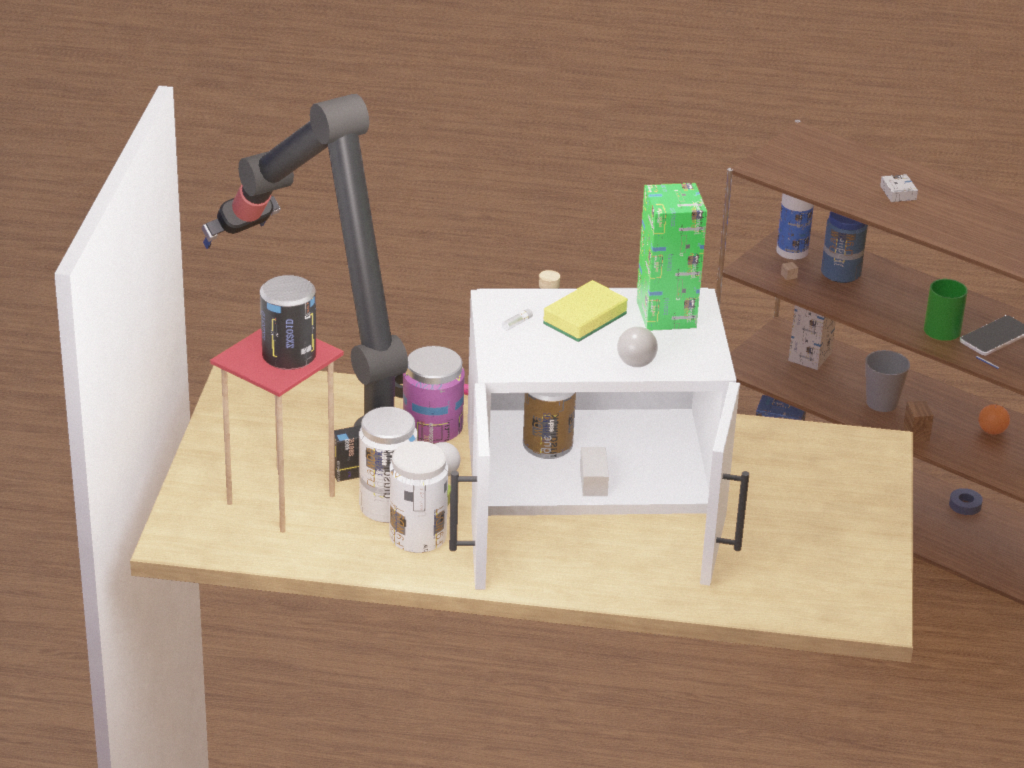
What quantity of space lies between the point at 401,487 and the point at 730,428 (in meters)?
0.453

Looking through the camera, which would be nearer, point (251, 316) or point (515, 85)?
point (251, 316)

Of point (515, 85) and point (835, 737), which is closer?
point (835, 737)

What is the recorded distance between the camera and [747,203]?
19.882 feet

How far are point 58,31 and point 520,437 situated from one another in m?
3.553

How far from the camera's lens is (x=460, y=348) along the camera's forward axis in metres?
5.481

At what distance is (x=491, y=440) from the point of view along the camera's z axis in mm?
3566

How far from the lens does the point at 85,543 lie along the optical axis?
10.891 ft

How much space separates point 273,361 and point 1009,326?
1.936 metres

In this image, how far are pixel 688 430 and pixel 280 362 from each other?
0.665 m

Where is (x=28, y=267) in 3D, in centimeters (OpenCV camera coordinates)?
(-113.5, -27.3, 570.6)

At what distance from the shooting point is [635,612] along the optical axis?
3.279m

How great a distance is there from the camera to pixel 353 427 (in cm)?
348.8

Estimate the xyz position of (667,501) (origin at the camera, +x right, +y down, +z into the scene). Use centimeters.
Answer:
(22.1, 16.7, 345.7)

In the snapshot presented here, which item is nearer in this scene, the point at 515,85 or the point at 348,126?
the point at 348,126

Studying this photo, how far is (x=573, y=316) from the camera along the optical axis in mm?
3407

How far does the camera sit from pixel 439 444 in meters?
3.499
